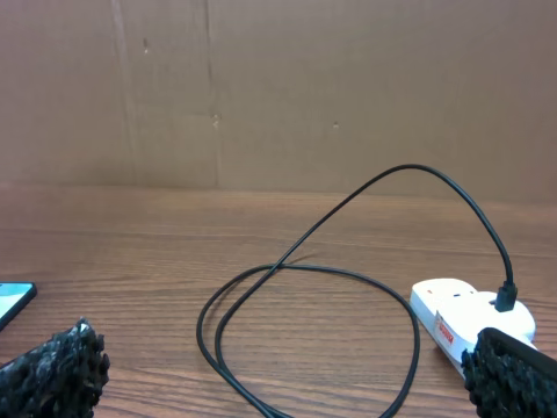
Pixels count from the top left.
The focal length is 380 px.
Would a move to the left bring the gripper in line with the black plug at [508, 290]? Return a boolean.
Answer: false
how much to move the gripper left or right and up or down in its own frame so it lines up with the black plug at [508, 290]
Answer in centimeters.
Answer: Right by 16.0 cm; down by 10.1 cm.
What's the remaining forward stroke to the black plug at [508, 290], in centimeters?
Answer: Approx. 15.7 cm.
